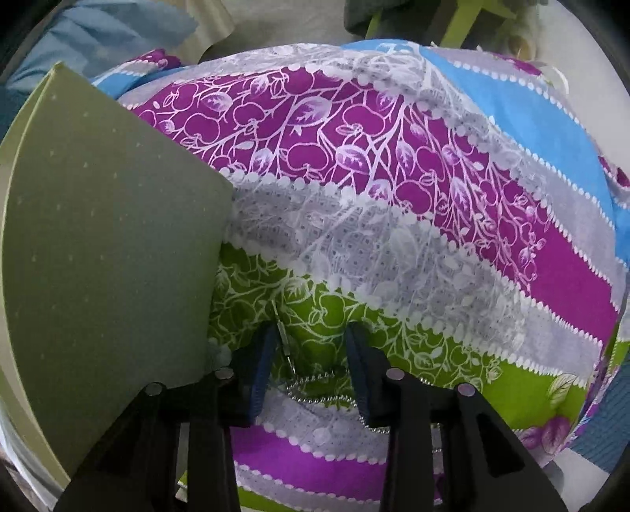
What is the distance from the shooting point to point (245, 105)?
0.335 ft

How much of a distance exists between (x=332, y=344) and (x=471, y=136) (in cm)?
14.1

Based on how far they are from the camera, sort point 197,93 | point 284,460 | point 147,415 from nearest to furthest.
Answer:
point 147,415, point 197,93, point 284,460

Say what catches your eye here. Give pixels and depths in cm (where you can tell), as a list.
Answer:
- chain (317, 399)
- olive-green box lid (106, 244): 4.4 cm

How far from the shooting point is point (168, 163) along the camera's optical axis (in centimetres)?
6.2

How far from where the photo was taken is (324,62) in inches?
3.61

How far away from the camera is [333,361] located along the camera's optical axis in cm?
11.6

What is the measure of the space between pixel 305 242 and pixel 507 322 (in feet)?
0.477

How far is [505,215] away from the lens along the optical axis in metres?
0.116

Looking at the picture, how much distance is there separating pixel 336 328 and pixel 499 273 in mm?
110

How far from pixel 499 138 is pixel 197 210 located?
0.168 m

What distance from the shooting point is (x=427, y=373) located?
12.3cm

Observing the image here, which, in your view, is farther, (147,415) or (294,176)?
(294,176)

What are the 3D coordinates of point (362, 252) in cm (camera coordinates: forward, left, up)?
(11.1, -2.4, 0.6)

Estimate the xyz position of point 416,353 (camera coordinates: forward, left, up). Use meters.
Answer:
(0.122, -0.060, -0.050)

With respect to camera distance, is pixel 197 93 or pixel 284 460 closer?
pixel 197 93

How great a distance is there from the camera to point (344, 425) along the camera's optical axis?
119mm

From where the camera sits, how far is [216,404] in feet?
0.202
